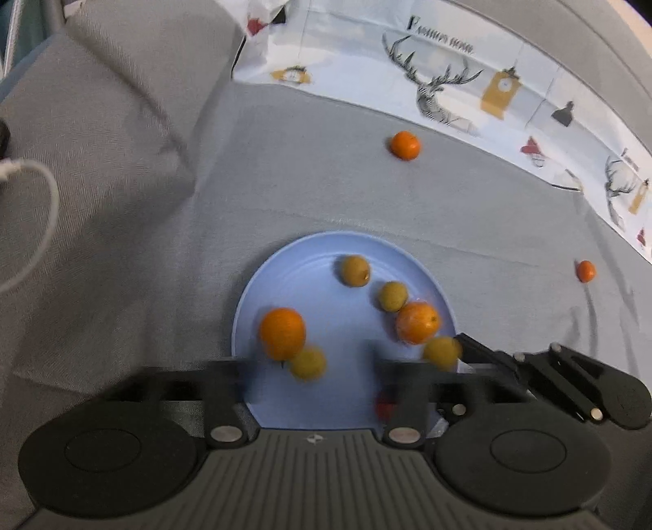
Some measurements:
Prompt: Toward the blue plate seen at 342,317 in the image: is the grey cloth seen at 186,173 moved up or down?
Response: down

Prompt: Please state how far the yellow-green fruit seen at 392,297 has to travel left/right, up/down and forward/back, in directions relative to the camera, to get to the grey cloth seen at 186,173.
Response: left: 0.176 m, up: 0.106 m, back: 0.021 m

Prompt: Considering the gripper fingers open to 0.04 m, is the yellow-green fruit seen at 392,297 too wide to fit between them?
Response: no

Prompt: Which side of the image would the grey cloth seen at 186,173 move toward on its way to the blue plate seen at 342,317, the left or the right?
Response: right

